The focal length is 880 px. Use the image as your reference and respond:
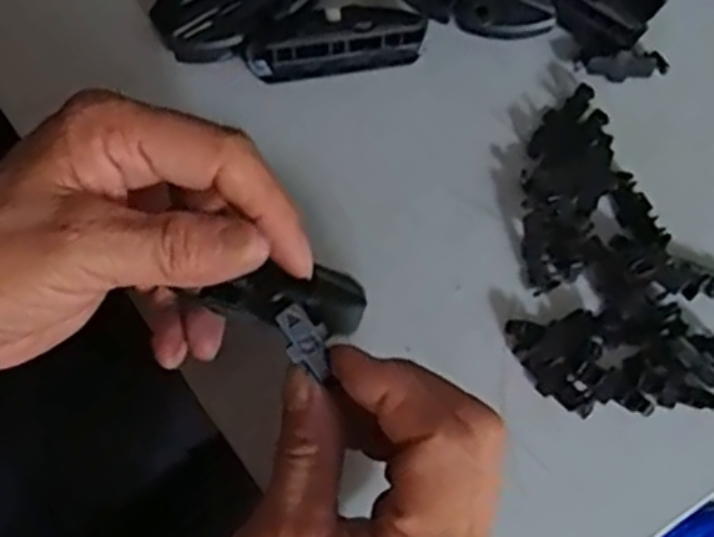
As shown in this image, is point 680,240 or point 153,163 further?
point 680,240

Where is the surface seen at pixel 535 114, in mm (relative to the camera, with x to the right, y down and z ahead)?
(71, -61, 367)

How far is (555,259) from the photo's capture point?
345mm

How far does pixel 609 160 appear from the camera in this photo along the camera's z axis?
351 millimetres

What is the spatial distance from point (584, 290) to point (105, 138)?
0.618ft

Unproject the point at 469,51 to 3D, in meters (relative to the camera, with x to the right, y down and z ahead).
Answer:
(0.045, -0.088, 0.372)

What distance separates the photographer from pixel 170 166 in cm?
26.0

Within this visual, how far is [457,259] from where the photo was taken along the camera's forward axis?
0.35 m

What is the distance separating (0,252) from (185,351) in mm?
70

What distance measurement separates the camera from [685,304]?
13.33 inches

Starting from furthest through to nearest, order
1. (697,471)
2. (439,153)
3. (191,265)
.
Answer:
(439,153) → (697,471) → (191,265)

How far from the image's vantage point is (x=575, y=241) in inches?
13.62

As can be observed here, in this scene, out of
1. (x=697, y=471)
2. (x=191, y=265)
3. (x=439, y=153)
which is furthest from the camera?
(x=439, y=153)

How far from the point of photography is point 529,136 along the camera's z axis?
0.36 meters

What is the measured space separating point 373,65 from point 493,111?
5.2 centimetres

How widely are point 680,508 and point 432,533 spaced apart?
13.9cm

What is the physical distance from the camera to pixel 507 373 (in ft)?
1.10

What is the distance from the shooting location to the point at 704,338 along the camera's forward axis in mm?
335

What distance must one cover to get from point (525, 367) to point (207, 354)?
12.3 centimetres

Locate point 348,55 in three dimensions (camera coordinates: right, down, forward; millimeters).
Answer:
(-4, -85, 362)

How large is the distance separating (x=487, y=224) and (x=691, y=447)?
4.46 inches

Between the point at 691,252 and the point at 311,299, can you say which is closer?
the point at 311,299

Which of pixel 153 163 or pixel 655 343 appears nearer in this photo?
pixel 153 163
